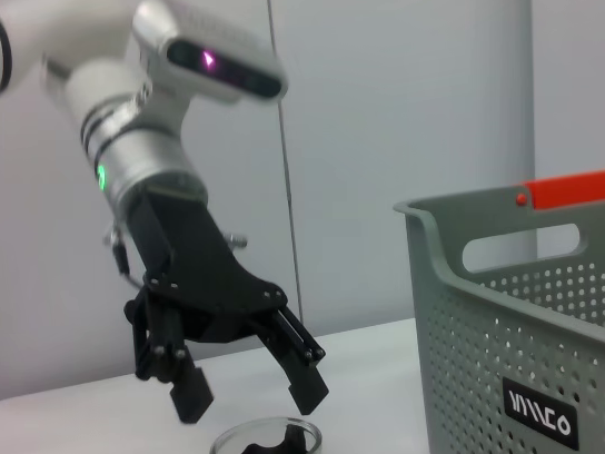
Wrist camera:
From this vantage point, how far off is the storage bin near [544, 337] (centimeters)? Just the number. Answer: 32.5
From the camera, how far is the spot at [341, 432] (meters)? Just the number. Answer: 0.576
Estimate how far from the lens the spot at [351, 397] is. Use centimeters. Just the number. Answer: 64.2
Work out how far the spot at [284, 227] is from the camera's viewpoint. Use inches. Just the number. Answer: 33.5
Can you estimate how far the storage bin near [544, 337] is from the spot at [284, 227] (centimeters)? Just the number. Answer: 54.7
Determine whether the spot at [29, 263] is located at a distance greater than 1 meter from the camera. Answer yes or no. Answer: no
